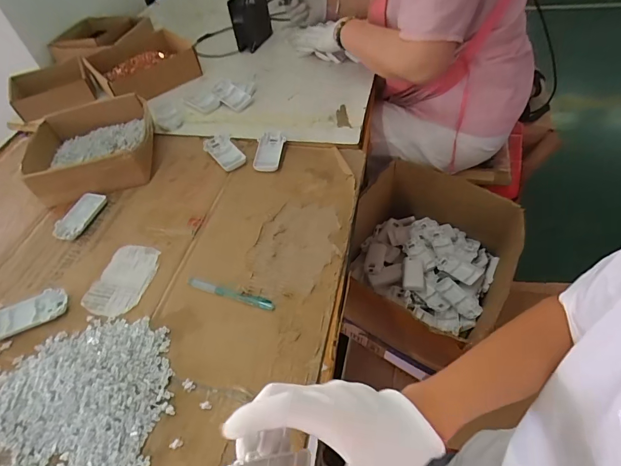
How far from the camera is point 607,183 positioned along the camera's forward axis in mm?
1590

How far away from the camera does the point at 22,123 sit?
81.2 cm

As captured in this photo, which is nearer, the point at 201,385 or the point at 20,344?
the point at 201,385

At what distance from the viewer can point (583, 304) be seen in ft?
1.121

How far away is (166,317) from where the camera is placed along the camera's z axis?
19.64 inches

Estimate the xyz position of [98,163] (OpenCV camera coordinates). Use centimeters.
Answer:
(-34.8, -11.3, 62.6)

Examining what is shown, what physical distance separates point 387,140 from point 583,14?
1662 mm

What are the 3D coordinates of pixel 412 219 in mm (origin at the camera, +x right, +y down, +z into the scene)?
(241, -31, 905)

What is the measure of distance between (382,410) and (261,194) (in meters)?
0.421

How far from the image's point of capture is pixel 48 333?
1.635 feet

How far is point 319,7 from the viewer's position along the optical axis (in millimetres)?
937

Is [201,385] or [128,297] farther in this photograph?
[128,297]

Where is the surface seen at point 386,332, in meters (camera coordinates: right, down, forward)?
(0.144, 0.187, 0.719)

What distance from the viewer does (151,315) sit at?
0.504 meters

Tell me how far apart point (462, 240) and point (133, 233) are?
0.685m

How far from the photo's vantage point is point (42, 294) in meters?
0.526

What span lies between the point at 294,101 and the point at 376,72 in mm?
168

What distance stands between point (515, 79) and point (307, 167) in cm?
43.6

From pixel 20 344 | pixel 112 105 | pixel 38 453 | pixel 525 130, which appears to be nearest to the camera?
pixel 38 453

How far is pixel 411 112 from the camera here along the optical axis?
80.2cm

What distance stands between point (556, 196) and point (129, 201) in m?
1.678

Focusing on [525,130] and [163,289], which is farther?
[525,130]

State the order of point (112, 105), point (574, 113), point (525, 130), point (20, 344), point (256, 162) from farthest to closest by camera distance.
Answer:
point (574, 113)
point (525, 130)
point (112, 105)
point (256, 162)
point (20, 344)
